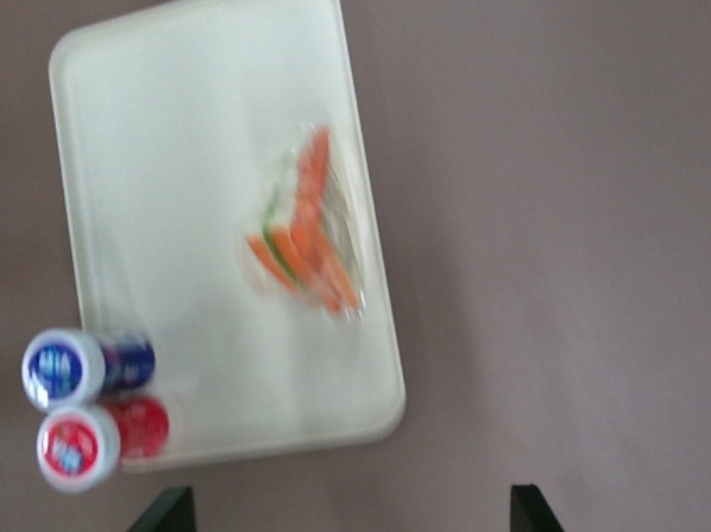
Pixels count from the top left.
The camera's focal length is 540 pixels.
> Should you shift left or right to be lined up with the sandwich near (305, 228)?
left
> Tell me the sideways distance I'd have to cover to line up with the red-capped bottle near (80, 450).
left by 0.209 m
> If the end effector travels 0.16 m straight along where it's pointed, does it stop short of the red-capped bottle near (80, 450)? Answer yes or no.
yes
> Along the approach axis only, how far from the fingertips to the tray near (178, 138)?
0.323 m
> I'd like the distance from the camera to the sandwich near (305, 228).
0.342 m
> how much left or right till im lined up with the tray near (178, 138)
left by 0.174 m
> Is it an upward or downward move in the gripper's image to point at the sandwich near (305, 228)?
up
